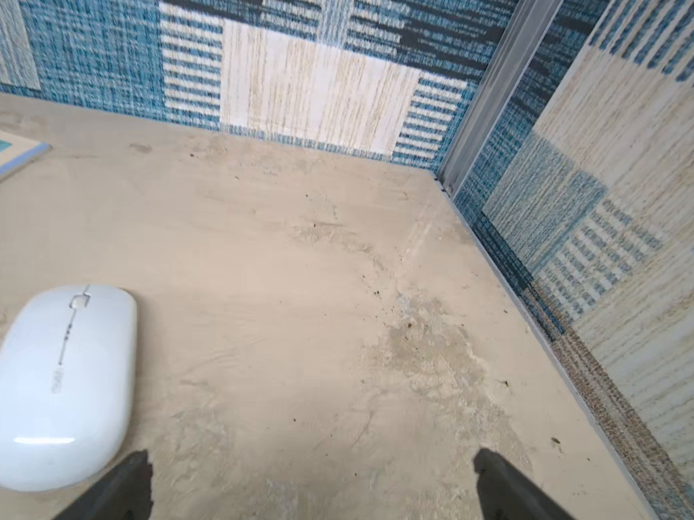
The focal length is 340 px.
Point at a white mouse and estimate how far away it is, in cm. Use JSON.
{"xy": [56, 407], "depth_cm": 15.1}
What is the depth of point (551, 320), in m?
0.370
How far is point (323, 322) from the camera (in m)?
0.260
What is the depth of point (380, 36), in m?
0.424
